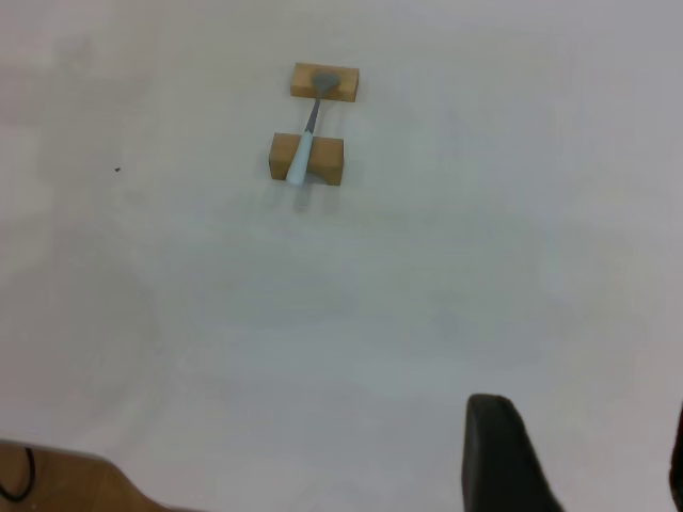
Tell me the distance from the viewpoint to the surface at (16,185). 0.570 m
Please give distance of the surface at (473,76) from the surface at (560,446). 0.346 m
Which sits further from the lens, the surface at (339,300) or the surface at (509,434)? the surface at (339,300)
